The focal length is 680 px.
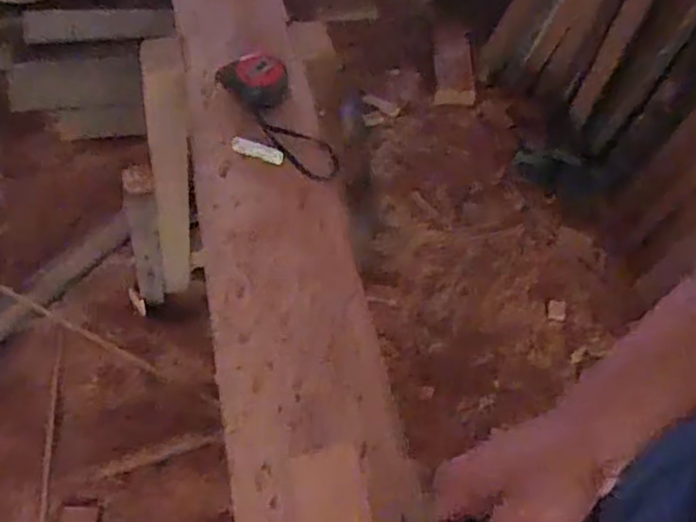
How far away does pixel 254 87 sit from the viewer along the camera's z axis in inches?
28.81

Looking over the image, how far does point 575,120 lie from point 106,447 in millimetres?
1457

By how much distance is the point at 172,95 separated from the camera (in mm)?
746

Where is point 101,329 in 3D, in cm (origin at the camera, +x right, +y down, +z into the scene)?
(-50.3, 13.8, 136.4)

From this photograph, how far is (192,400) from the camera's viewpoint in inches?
52.63

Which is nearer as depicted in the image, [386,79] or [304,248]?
[304,248]

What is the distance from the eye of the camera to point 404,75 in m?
1.882

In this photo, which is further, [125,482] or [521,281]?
[521,281]

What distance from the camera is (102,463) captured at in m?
1.226

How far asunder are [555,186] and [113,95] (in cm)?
114.7

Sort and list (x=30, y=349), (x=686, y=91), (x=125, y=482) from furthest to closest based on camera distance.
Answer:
1. (x=686, y=91)
2. (x=30, y=349)
3. (x=125, y=482)

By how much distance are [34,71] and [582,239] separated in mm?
1401

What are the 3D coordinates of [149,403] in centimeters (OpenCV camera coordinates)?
(-38.6, 27.3, 131.9)

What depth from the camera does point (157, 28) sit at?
1.774 m

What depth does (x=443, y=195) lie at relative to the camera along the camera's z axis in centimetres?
168.9

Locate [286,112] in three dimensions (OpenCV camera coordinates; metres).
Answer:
(-0.070, -0.169, 0.753)

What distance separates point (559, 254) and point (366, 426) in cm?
110.7

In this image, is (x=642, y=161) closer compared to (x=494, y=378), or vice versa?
(x=494, y=378)

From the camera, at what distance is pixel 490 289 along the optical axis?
155.2cm

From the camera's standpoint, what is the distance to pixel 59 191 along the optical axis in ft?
5.650

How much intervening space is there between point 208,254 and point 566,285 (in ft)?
3.490

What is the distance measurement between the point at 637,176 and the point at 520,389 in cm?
58.3

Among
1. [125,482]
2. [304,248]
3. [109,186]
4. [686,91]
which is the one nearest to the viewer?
[304,248]
